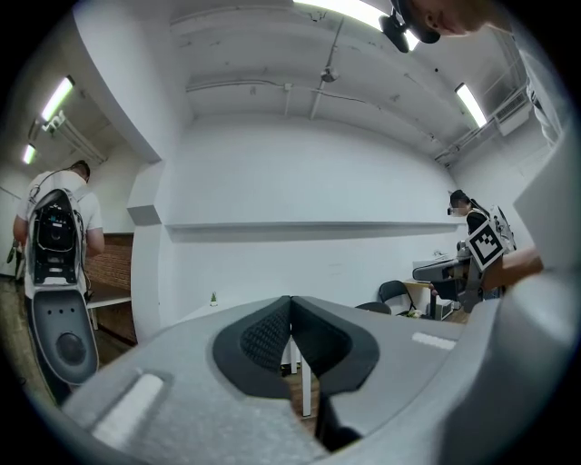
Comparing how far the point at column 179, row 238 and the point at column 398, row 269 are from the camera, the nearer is the point at column 179, row 238.
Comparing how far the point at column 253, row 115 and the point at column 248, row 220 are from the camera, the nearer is the point at column 248, row 220.
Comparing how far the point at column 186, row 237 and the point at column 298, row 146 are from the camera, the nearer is the point at column 186, row 237.
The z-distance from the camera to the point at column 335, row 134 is 1.69 m.
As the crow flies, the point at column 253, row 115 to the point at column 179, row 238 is 1.88 m.
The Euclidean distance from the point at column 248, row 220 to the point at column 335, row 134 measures 1.72 m.
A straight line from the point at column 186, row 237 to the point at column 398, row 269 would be 2.58 m long.
